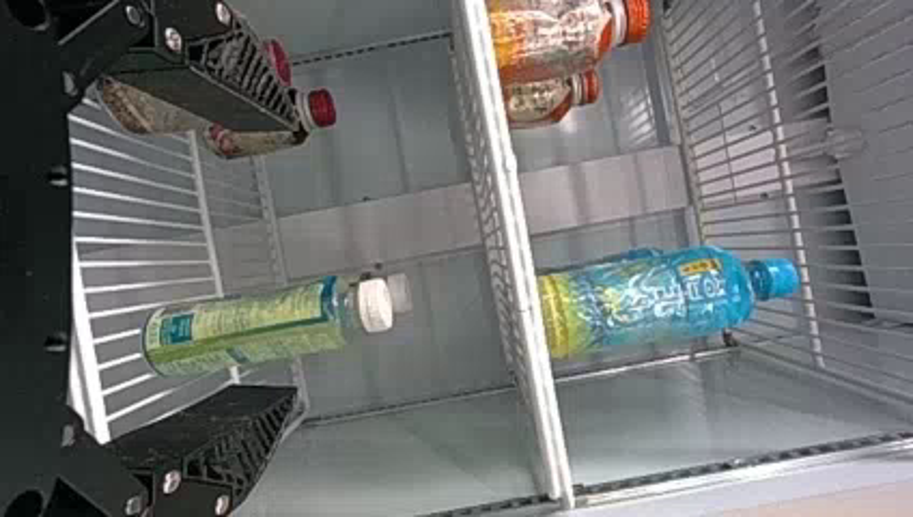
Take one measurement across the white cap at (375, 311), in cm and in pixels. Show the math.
Real span ≈ 3.9 cm
Edges: (375, 281), (375, 332)
Apparent span = 332 − 281 = 51 px
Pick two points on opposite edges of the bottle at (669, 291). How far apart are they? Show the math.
Real span ≈ 6.2 cm
Edges: (664, 255), (677, 338)
Apparent span = √((677 − 664)² + (338 − 255)²) = 84 px
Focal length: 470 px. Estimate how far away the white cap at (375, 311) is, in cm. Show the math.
Distance from the camera = focal length × real span / apparent span = 470 × 3.9 / 51 = 35.9 cm
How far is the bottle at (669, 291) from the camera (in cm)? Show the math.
Distance from the camera = focal length × real span / apparent span = 470 × 6.2 / 84 = 34.7 cm
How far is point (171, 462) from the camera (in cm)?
10.8
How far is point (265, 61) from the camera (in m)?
0.170
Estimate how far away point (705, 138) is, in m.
0.568
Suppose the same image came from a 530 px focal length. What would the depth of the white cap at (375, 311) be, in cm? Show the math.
Distance from the camera = focal length × real span / apparent span = 530 × 3.9 / 51 = 40.5 cm
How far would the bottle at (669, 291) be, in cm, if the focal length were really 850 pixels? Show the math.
Distance from the camera = focal length × real span / apparent span = 850 × 6.2 / 84 = 62.7 cm
